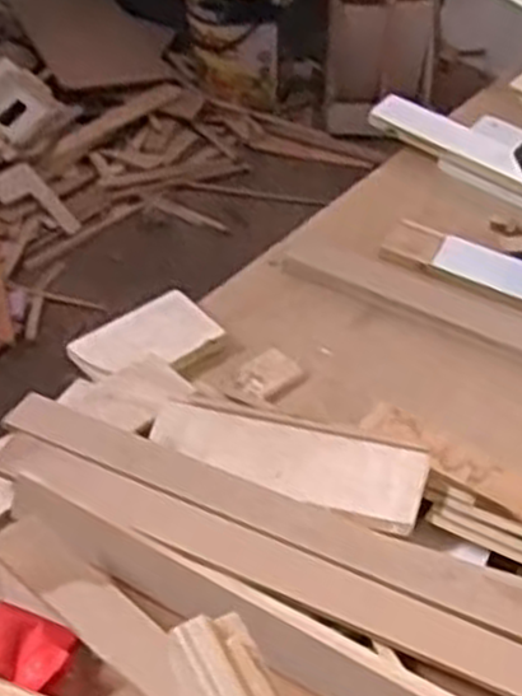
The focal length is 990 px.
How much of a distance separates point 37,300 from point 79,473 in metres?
1.36

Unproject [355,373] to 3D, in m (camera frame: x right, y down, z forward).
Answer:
(0.104, 0.029, 1.086)

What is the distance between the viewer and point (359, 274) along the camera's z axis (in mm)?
1195

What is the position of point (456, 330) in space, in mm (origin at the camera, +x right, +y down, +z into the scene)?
(223, -19, 1130)

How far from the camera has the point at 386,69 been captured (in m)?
2.71

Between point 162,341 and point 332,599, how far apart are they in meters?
0.39

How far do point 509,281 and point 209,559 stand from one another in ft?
1.76

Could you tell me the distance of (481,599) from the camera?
2.703ft

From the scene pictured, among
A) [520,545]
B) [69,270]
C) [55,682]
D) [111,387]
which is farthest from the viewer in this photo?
[69,270]

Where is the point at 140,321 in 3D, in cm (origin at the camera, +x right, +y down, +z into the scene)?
(-13.5, -2.7, 114.8)

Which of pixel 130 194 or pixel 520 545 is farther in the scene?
pixel 130 194

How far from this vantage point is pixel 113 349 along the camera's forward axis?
3.659 ft

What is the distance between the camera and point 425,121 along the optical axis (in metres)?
1.39

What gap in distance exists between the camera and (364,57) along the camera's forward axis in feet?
8.86

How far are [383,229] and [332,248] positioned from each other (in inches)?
2.86

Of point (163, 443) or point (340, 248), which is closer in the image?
point (163, 443)

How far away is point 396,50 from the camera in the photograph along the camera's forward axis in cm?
269.8

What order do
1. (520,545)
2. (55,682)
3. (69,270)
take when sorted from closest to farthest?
1. (55,682)
2. (520,545)
3. (69,270)

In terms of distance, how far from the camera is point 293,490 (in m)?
0.93

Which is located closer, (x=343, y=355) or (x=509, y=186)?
(x=343, y=355)

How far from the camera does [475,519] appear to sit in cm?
89.8

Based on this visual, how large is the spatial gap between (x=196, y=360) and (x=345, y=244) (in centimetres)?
26.1

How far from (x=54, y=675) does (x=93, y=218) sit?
1.86 meters
